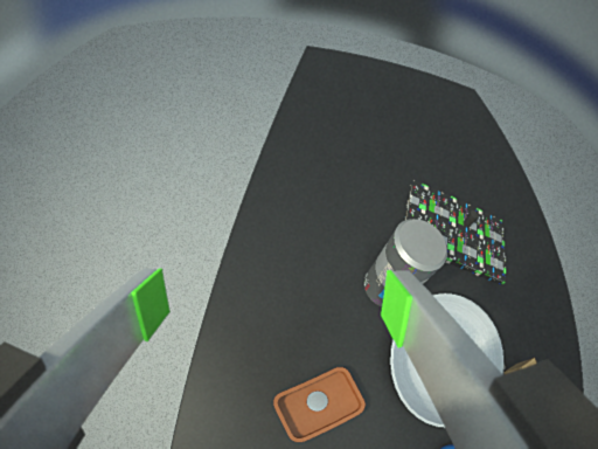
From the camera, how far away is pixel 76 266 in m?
1.08

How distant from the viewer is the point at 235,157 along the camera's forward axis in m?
1.58

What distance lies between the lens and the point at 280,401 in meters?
0.28

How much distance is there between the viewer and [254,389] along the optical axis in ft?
0.94

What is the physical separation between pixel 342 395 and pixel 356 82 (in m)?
0.77

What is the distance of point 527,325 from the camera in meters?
0.35

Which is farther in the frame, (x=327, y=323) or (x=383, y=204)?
(x=383, y=204)

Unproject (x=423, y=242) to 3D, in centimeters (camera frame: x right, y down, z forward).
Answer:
(13.3, 1.9, 28.0)

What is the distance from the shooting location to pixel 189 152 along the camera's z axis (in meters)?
1.58

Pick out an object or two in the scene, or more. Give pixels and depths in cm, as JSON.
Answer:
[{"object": "book", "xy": [463, 241], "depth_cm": 42.2}, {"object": "can", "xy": [407, 253], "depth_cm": 27.1}, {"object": "cap", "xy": [471, 219], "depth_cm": 42.3}, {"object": "coin", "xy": [317, 401], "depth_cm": 28.1}, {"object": "tray", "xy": [326, 419], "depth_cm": 27.1}]

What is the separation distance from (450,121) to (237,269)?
694 mm

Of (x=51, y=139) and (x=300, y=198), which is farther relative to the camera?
(x=51, y=139)

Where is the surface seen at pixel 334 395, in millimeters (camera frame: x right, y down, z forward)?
(42, 202, 288)

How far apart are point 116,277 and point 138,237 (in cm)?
22.7

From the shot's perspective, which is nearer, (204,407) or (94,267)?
(204,407)

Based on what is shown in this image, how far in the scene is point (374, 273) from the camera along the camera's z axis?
0.34 metres

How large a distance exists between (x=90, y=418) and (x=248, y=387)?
1053 millimetres

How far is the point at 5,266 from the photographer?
0.99m
